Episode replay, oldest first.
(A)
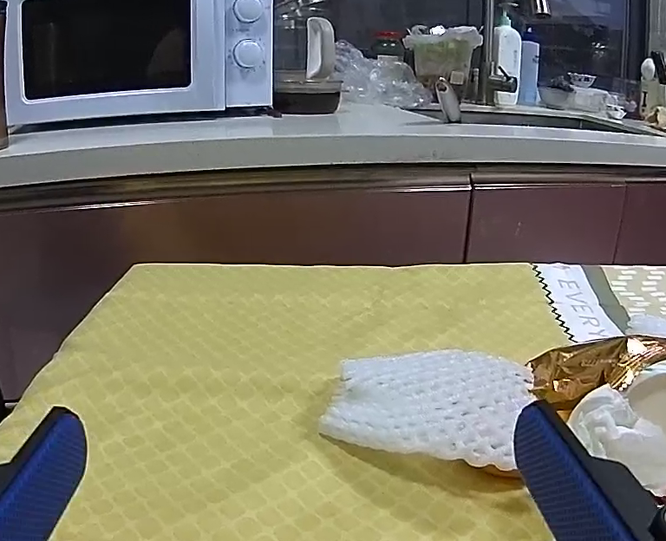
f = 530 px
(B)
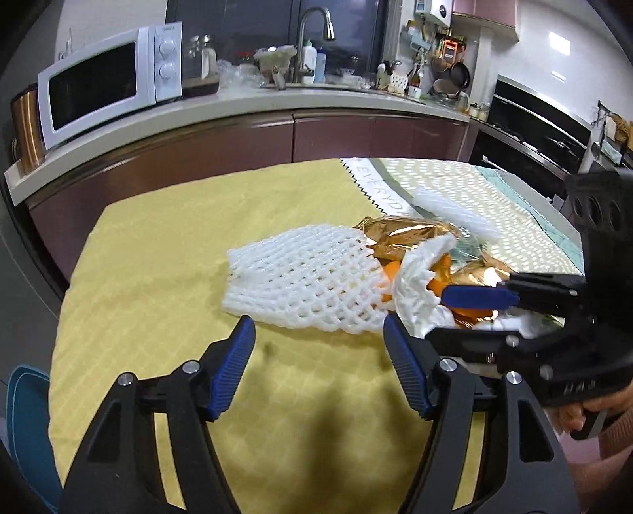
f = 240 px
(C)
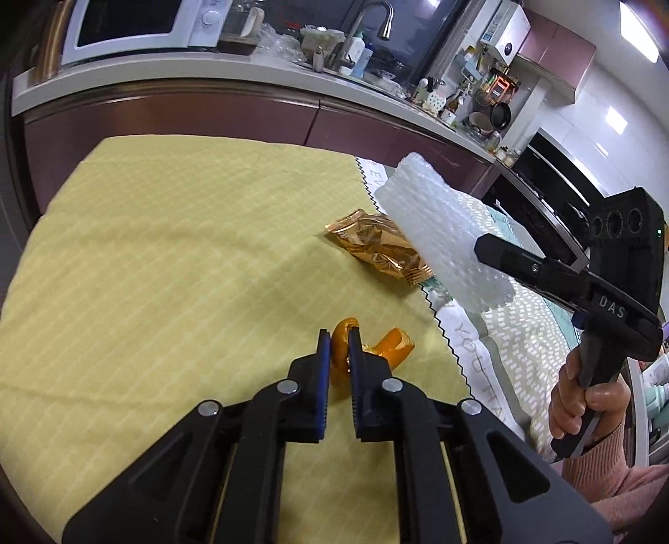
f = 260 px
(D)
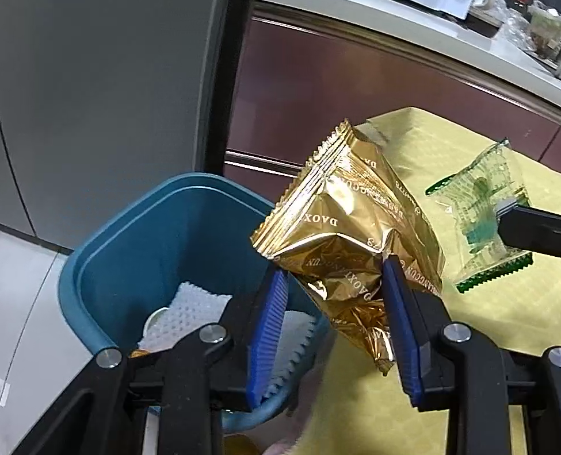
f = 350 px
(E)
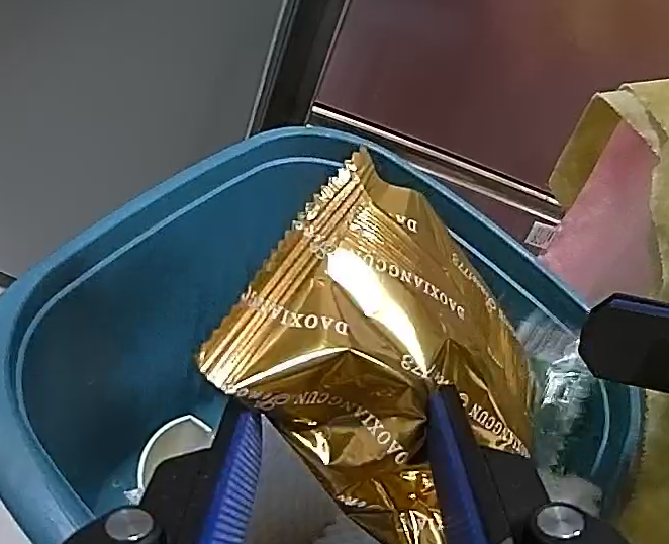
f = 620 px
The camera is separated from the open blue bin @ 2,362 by 15.2 centimeters.
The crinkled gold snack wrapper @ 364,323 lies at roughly 12.1 centimeters from the camera.
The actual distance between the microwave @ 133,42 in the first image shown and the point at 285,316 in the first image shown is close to 60.9 centimeters.
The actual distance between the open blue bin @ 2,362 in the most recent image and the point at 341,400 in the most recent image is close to 9.7 centimeters.
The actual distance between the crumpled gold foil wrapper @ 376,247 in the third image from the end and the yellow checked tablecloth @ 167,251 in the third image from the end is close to 16.2 centimeters.
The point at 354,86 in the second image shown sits 114.2 centimeters from the camera.
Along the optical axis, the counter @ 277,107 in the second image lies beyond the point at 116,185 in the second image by 14.2 centimeters.
